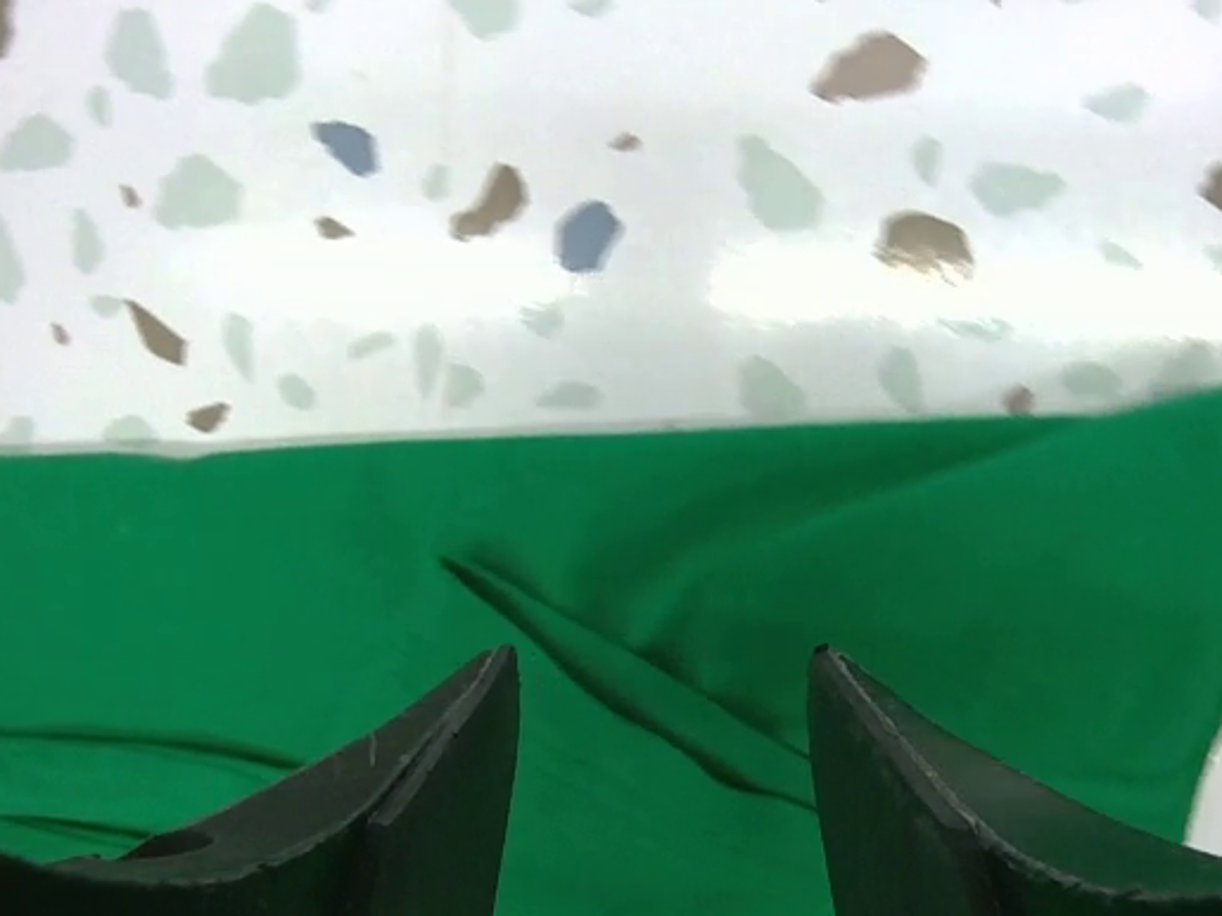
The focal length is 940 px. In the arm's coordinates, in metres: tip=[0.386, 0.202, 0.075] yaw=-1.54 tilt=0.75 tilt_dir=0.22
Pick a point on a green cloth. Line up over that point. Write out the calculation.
Green cloth: at (136, 637)
Where the gripper would land: (705, 612)
Offset right in the picture ≈ -0.143 m
Offset up in the picture ≈ -0.013 m
Picture right, in the arm's axes = (cos(yaw), sin(yaw)) = (cos(-1.54), sin(-1.54)) = (0.031, -1.000)
Picture up, in the arm's axes = (-sin(yaw), cos(yaw)) = (1.000, 0.031)
Move = offset right * picture right + offset up * picture up = -0.143 * (0.031, -1.000) + (-0.013) * (1.000, 0.031) = (-0.017, 0.143) m
Goal = tip + move = (0.386, 0.202) + (-0.017, 0.143) = (0.369, 0.345) m
Length of the move = sqrt((-0.017)^2 + 0.143^2) = 0.144 m
Lined up before the move (within 0.02 m)? 0.144 >= 0.02, so no
